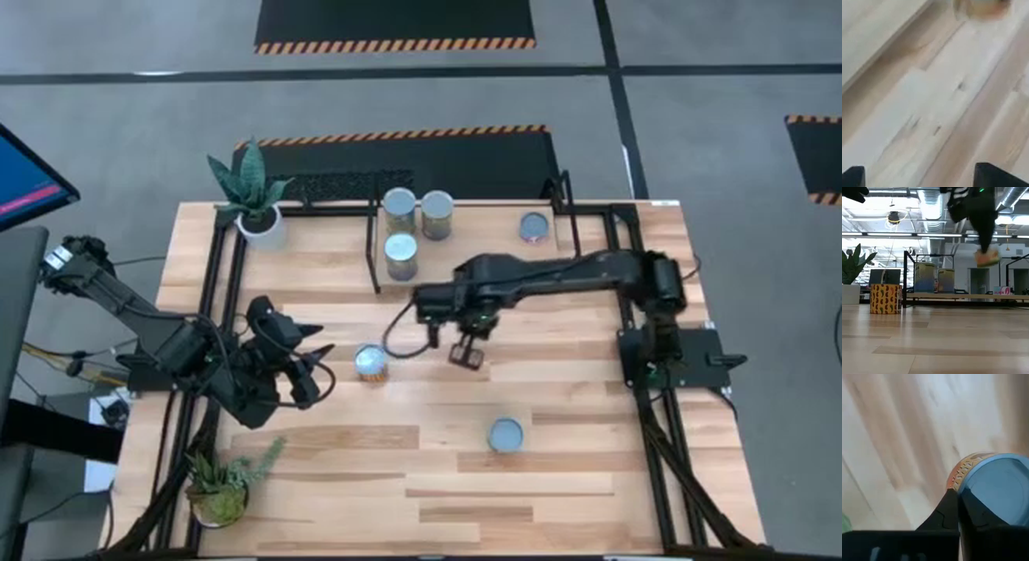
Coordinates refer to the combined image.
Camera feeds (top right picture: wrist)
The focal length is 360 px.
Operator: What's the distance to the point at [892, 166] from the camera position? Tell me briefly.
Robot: 39.0 cm or so.
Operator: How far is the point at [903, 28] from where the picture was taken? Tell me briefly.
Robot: Roughly 49.2 cm from the viewpoint.
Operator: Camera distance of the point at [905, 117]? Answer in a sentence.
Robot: I'd estimate 43.7 cm.
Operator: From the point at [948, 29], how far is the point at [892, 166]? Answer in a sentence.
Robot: It's about 25.3 cm.
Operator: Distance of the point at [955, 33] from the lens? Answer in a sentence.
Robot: The depth is 55.3 cm.
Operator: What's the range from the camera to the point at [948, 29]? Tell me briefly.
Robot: Roughly 55.9 cm from the viewpoint.
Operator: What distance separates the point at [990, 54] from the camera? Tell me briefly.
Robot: Looks like 52.5 cm.
